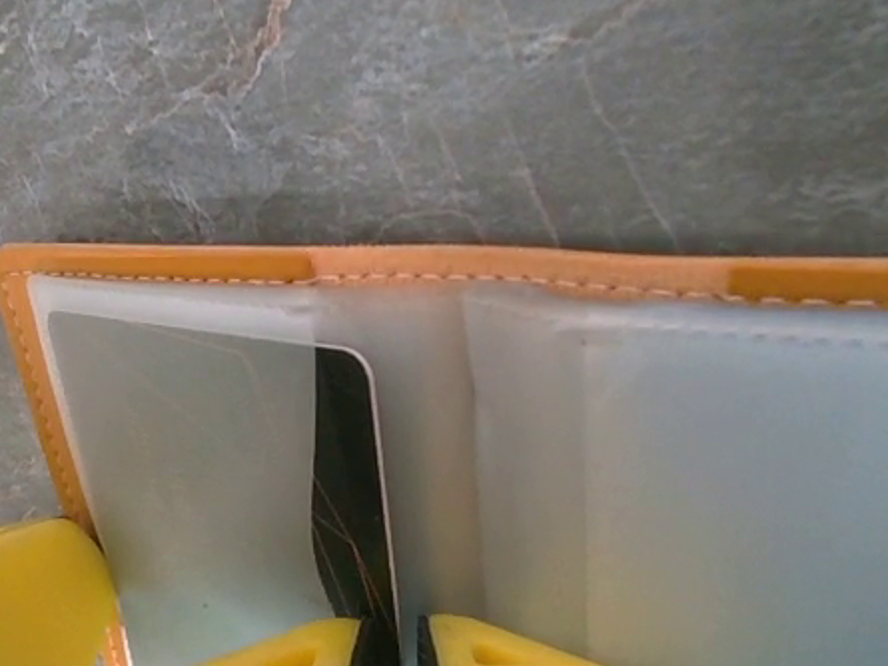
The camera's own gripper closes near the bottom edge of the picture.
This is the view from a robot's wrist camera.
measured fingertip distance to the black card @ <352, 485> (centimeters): 2.0
